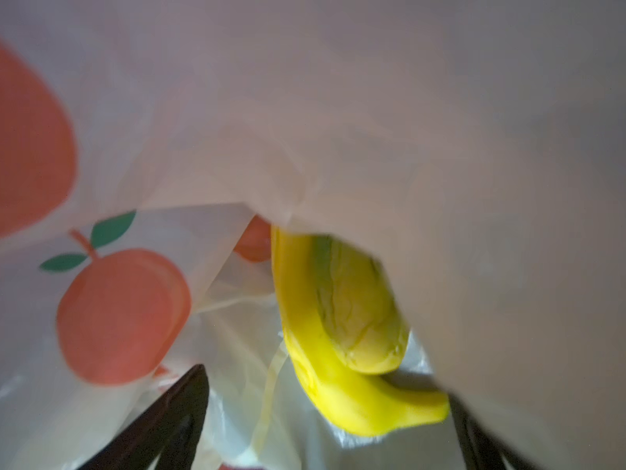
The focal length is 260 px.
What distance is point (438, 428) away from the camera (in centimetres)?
14.4

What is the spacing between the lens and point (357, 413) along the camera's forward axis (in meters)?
0.125

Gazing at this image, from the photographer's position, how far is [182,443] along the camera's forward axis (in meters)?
0.085

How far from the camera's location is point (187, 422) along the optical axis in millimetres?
85

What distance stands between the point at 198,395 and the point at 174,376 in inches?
2.26

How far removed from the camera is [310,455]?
170mm

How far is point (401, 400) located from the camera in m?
0.133

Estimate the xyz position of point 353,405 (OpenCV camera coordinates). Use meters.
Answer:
(0.019, 0.075, 0.125)

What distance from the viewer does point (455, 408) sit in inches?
3.54

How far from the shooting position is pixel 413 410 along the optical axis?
0.133 metres

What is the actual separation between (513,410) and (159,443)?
0.129m

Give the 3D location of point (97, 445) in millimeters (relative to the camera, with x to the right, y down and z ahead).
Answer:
(-81, 74, 106)

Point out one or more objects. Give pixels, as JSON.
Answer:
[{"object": "yellow banana", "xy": [304, 317]}]
